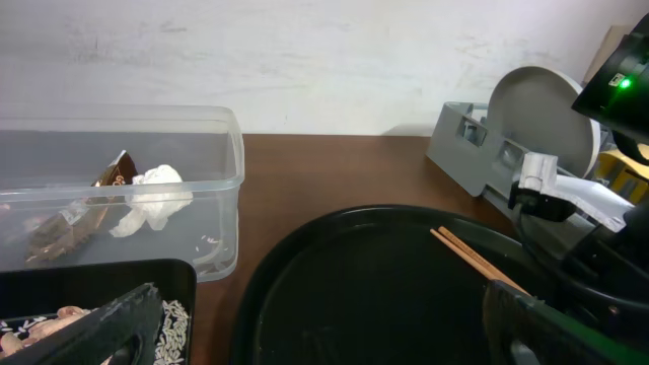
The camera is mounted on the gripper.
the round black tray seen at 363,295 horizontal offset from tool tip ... 3.7 cm to the right
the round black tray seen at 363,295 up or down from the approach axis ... down
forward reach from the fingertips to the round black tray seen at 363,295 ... 16.8 cm
